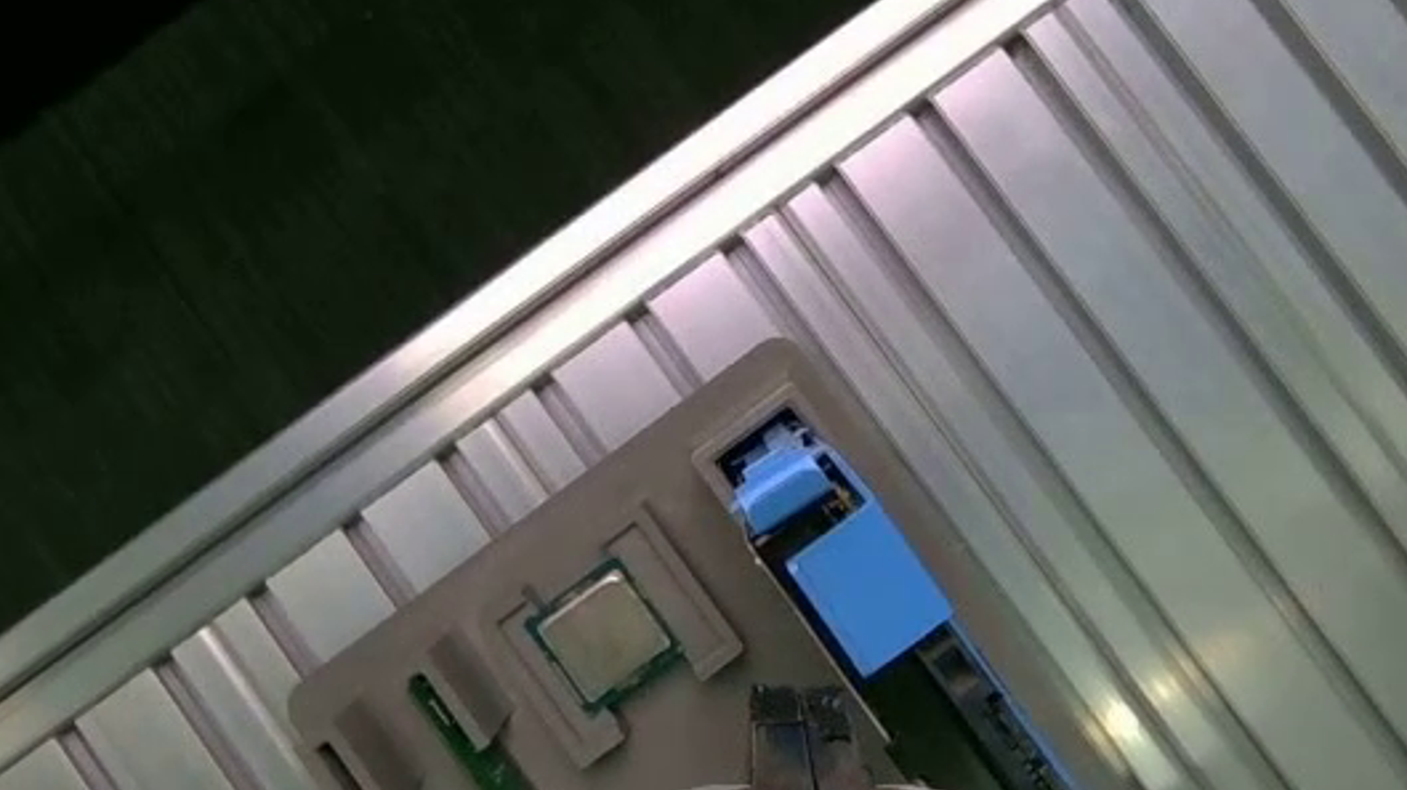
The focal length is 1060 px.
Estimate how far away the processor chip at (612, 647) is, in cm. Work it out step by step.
Actual size ≈ 3.7 cm
Edge pixels: (570, 591), (640, 685)
Apparent size = √((640 − 570)² + (685 − 591)²) = 117 px
Distance from the camera = focal length × actual size / apparent size = 1060 × 3.7 / 117 = 33.5 cm
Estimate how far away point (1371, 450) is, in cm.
35.0
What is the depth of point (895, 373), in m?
0.35
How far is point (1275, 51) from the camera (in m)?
0.36
